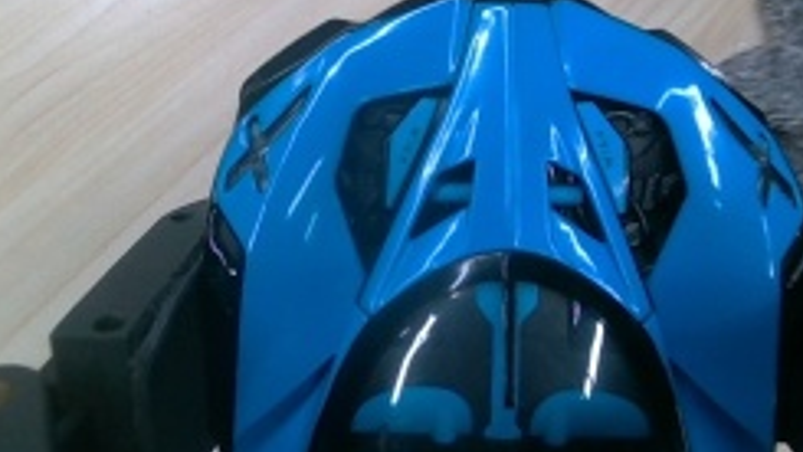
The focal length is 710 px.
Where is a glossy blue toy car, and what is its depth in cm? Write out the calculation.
Location: (509, 214)
Opposite edges: (211, 284), (787, 280)
Size in pixels = √((787 − 211)² + (284 − 280)²) = 576 px
True size ≈ 5.8 cm
Distance = focal length × true size / size in pixels = 710 × 5.8 / 576 = 7.1 cm
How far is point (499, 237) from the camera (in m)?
0.067
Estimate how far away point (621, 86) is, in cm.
7.0
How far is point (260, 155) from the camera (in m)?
0.070
